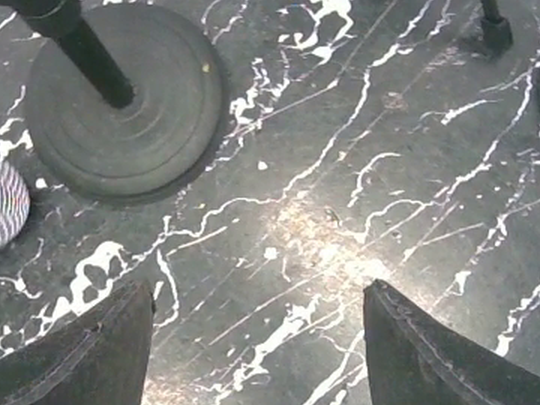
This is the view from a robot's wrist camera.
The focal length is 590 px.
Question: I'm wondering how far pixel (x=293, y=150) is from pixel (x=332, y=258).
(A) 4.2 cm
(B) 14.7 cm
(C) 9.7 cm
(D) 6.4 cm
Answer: (D)

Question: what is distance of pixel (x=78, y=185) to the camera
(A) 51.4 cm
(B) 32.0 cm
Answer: (B)

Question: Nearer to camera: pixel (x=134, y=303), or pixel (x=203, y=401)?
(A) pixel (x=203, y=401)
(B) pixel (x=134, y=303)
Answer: (B)

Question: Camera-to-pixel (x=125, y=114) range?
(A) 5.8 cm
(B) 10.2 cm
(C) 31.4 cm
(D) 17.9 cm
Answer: (C)

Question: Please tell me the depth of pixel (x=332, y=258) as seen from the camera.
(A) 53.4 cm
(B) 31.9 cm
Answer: (B)

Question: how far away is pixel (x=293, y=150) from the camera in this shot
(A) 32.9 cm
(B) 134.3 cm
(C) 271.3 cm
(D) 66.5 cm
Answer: (A)

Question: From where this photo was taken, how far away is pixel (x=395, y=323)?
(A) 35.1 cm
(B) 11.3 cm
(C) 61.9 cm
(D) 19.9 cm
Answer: (B)

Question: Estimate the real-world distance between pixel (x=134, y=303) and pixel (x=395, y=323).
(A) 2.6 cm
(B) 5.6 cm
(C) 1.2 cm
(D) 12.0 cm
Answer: (B)

